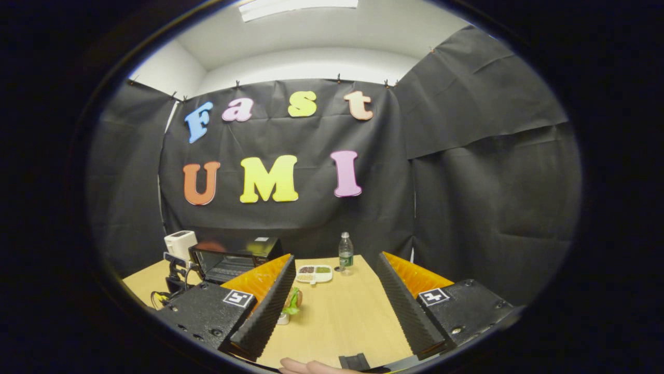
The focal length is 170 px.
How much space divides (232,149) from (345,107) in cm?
80.7

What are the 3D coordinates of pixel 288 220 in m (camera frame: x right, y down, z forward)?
(-0.257, 0.193, 0.925)

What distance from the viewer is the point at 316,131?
38.78 inches

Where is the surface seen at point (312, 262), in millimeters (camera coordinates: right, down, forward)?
(-113, 428, 810)

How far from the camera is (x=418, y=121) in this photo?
838mm

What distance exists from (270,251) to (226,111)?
1.075m

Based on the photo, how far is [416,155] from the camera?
2.981ft

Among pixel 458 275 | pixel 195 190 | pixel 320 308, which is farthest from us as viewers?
pixel 195 190

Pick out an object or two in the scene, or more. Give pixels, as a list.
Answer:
- oven [233,256]

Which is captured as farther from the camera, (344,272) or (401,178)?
(401,178)

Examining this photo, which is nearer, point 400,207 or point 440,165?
point 440,165

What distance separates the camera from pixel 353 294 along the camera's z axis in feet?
1.600

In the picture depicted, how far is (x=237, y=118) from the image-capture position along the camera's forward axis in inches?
35.35

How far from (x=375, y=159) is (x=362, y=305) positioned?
2.921ft

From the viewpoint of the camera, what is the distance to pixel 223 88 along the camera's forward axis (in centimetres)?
85.2

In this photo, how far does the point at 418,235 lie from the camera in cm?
93.5

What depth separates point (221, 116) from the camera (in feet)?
2.831

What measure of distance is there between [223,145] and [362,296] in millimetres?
1175
